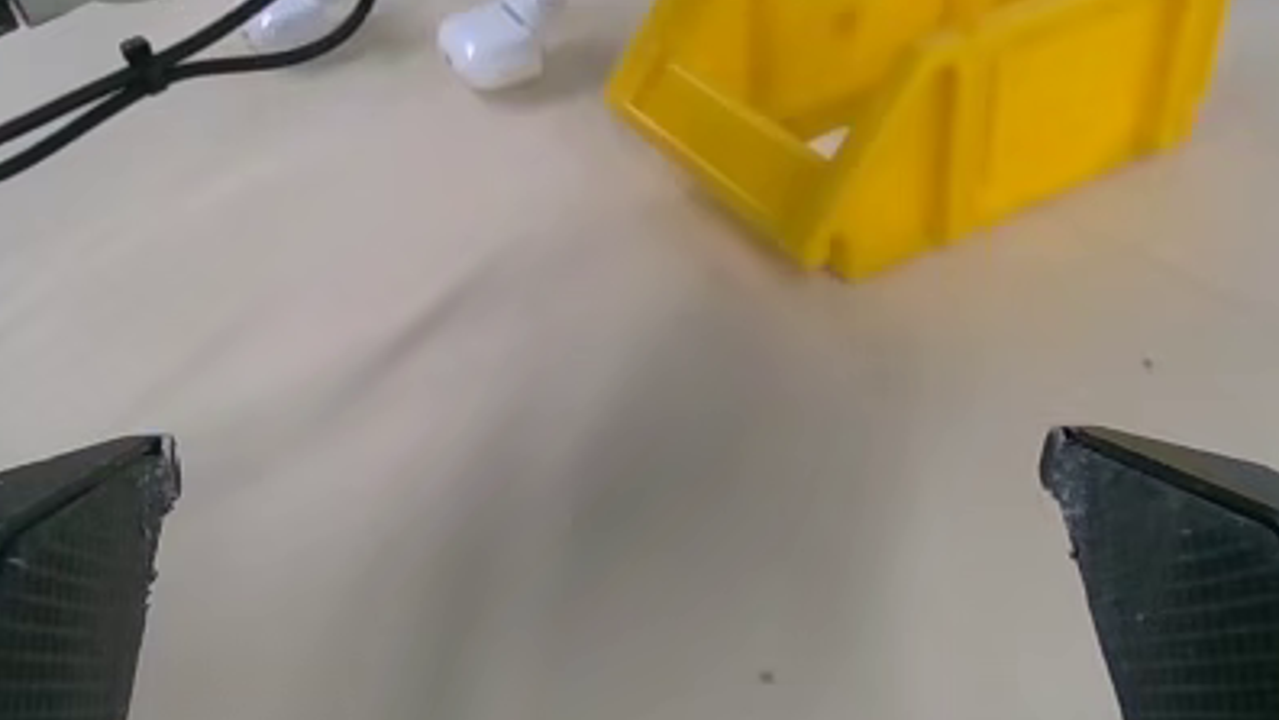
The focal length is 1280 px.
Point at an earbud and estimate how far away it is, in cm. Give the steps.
Location: (489, 43)
Edge pixels: (486, 3), (541, 67)
Size in the image = √((541 − 486)² + (67 − 3)²) = 84 px
True size ≈ 3.4 cm
Depth = focal length × true size ÷ size in the image = 1280 × 3.4 ÷ 84 = 51.8 cm
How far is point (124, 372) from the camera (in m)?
0.41
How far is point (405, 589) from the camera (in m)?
0.32
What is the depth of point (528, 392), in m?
0.38
